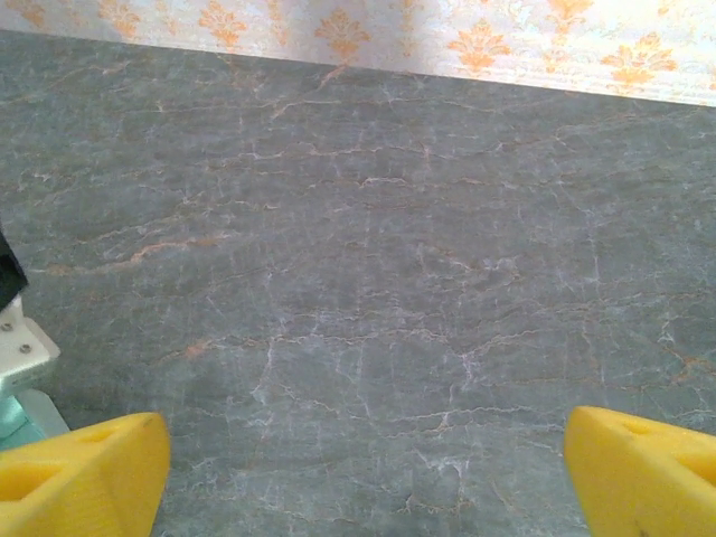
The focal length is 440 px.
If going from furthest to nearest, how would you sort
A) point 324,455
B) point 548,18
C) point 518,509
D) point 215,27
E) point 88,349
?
point 215,27 > point 548,18 > point 88,349 > point 324,455 > point 518,509

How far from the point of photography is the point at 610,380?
29.9cm

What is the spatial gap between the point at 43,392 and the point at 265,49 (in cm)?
40.8

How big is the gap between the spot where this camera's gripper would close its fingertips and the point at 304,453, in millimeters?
227

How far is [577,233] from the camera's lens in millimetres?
357

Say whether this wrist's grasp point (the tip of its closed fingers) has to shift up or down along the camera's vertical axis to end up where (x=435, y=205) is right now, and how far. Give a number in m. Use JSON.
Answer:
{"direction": "up", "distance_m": 0.087}

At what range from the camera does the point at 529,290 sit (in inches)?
13.27

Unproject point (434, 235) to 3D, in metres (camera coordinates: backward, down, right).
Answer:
(-0.369, -0.025, 0.061)

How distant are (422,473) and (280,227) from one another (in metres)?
0.23

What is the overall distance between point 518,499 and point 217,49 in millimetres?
547

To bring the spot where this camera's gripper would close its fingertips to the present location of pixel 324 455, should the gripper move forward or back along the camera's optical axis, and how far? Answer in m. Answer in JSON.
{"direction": "forward", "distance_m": 0.201}

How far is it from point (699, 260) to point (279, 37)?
45.7cm

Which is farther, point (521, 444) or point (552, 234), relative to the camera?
point (552, 234)

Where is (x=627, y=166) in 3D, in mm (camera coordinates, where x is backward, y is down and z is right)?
(-384, -88, 234)

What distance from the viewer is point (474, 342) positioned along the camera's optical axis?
1.056ft

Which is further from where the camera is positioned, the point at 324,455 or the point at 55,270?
the point at 55,270

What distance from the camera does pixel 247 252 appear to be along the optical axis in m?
0.38

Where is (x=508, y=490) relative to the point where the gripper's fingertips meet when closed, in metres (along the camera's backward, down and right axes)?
(-0.180, 0.107, 0.092)

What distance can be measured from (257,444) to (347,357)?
8.6 cm

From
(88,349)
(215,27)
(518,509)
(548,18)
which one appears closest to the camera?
(518,509)

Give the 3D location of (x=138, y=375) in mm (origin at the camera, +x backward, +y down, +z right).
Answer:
(-336, 85, -173)

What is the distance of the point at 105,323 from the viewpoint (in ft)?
1.18

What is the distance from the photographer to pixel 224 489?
29.1 centimetres

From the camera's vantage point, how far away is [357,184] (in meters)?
0.40

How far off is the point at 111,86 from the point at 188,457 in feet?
1.45

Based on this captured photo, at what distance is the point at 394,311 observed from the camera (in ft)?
1.12

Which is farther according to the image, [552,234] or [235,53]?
[235,53]
